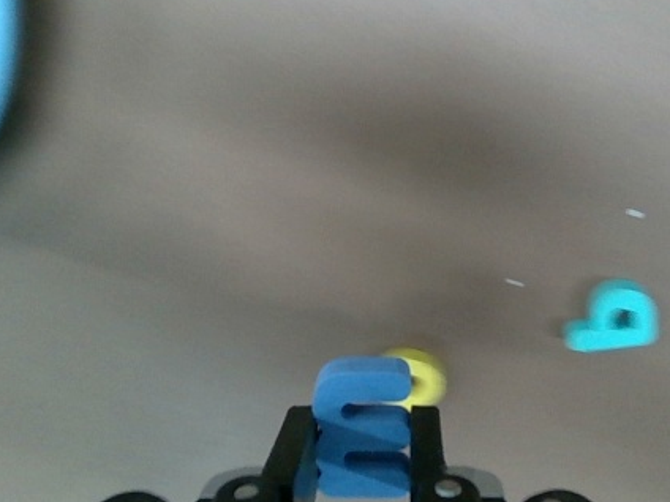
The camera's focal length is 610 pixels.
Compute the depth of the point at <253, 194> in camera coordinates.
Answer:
About 22.8 cm.
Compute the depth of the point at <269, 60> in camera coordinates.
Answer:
About 20.6 cm.
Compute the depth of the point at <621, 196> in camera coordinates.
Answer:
About 20.8 cm.
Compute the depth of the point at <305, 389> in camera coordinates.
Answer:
About 26.2 cm.
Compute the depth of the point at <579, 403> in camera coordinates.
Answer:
About 24.7 cm.
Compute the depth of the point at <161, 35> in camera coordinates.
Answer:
About 20.8 cm.
